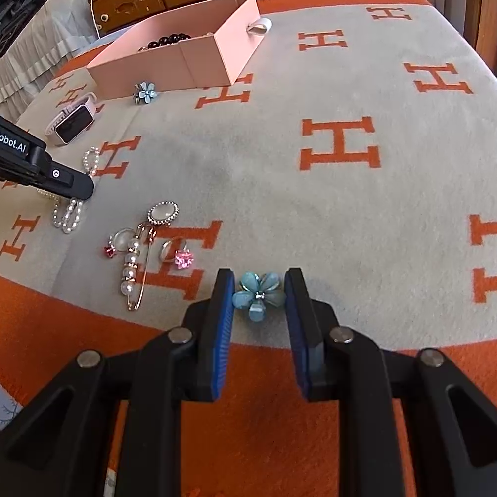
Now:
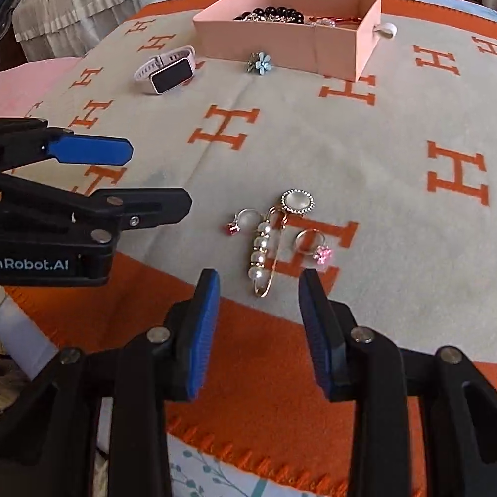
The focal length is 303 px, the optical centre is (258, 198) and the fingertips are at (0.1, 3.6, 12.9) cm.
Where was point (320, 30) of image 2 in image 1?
[184, 45]
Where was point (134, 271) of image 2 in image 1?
[43, 304]
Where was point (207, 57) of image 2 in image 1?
[107, 99]
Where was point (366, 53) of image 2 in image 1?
[244, 55]
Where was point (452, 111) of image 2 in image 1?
[336, 83]
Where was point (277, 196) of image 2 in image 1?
[146, 211]
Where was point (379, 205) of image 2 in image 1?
[245, 197]
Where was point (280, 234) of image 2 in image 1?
[149, 247]
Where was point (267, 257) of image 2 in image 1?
[138, 271]
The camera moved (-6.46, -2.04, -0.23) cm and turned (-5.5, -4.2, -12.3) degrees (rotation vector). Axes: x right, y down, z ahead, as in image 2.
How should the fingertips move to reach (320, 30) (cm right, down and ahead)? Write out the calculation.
In image 1: (184, 45)
Lens distortion: too large to triangulate
Estimated depth ~ 21.3 cm
Right of the camera ~ 4.9 cm
Down from the camera ~ -13.4 cm
Offset = (right, down, depth) - fingertips = (4.9, -13.4, 21.3) - (0.1, 3.6, 12.9) = (4.8, -17.0, 8.4) cm
Between the fingers? no
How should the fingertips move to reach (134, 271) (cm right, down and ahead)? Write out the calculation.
In image 1: (43, 304)
Lens distortion: too large to triangulate
Estimated depth ~ 17.1 cm
Right of the camera ~ -7.6 cm
Down from the camera ~ 4.5 cm
Offset = (right, down, depth) - fingertips = (-7.6, 4.5, 17.1) - (0.1, 3.6, 12.9) = (-7.7, 0.9, 4.2) cm
Between the fingers? no
